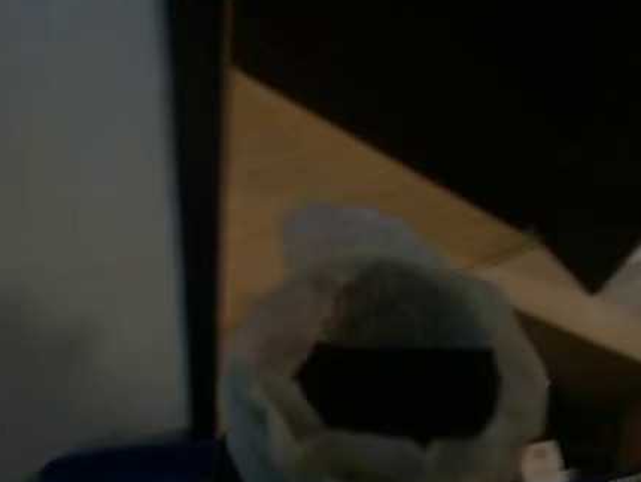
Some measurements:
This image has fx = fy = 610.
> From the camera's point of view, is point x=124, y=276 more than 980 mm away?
No.
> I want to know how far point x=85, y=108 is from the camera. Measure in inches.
Roughly 11.3 in.
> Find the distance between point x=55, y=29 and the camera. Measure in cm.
Roughly 25.3 cm.
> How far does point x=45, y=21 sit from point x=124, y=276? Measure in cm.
Roughly 18.9 cm.
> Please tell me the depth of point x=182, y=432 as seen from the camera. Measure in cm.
Roughly 69.1 cm.
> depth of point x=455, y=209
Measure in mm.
Roughly 1101 mm.
